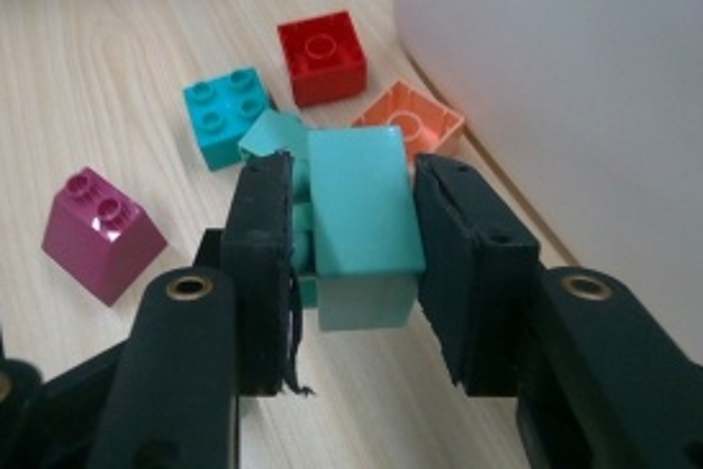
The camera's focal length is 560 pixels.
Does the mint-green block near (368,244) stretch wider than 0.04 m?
no
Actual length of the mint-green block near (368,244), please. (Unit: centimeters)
3.9 cm
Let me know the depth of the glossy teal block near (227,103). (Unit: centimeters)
22.4 cm
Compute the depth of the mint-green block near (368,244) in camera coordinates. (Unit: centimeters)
9.4 cm
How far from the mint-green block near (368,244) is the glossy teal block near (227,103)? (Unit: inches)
5.6 in
